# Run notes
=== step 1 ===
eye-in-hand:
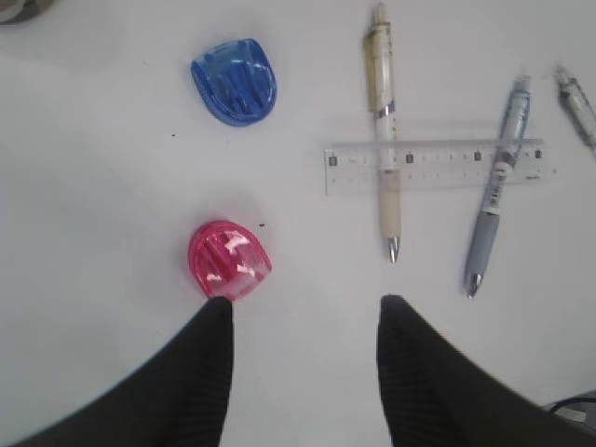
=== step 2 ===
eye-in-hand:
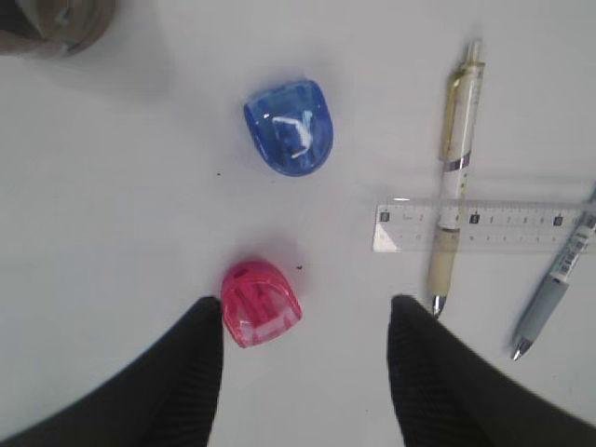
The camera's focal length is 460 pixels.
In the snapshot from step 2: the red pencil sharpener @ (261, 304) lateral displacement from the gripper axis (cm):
left by 2.1
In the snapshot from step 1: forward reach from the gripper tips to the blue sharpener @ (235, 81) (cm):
12.9
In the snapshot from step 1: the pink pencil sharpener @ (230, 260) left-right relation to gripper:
left
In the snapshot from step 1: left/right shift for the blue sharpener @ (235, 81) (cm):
left by 3.4
